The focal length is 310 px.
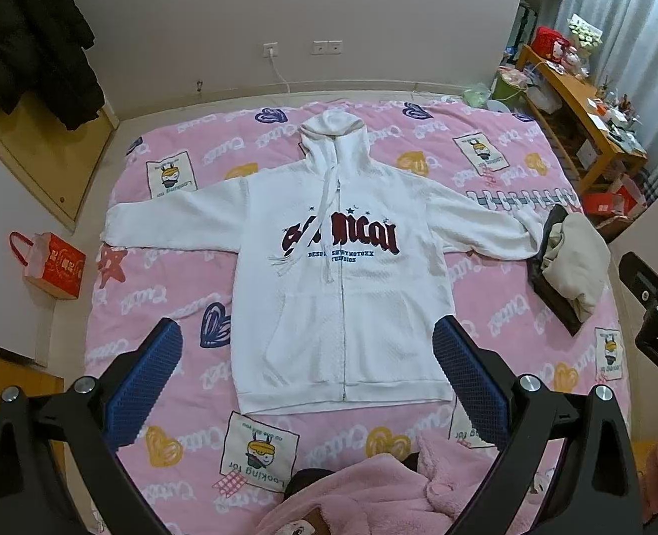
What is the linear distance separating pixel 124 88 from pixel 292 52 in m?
1.16

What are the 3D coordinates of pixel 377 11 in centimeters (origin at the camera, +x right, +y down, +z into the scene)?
(30.0, -139.7, 124.7)

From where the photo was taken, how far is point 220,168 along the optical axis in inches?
35.96

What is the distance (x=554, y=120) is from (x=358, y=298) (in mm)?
2042

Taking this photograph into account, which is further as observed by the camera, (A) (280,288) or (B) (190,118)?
(B) (190,118)

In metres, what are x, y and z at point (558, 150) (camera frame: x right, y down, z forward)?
(1.555, -0.718, 1.514)

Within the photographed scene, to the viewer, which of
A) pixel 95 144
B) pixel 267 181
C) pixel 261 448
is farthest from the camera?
pixel 95 144

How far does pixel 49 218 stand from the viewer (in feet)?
3.76

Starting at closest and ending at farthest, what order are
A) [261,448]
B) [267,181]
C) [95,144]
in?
[261,448]
[267,181]
[95,144]

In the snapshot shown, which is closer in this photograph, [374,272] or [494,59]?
[374,272]

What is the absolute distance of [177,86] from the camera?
1.56m

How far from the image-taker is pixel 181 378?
67.3 centimetres

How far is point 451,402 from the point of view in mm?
674

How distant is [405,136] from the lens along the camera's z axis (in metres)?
0.99

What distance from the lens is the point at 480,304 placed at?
0.77m

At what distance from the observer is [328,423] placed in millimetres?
656

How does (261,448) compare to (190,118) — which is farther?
(190,118)

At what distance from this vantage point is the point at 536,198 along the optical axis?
2.973 ft

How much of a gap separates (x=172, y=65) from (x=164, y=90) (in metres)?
0.21

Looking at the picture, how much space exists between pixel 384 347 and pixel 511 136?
0.99 meters

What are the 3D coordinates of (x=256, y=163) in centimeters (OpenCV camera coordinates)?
(-23.0, -33.1, 92.5)

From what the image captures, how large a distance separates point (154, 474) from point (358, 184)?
3.360 feet

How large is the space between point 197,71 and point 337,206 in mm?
1462
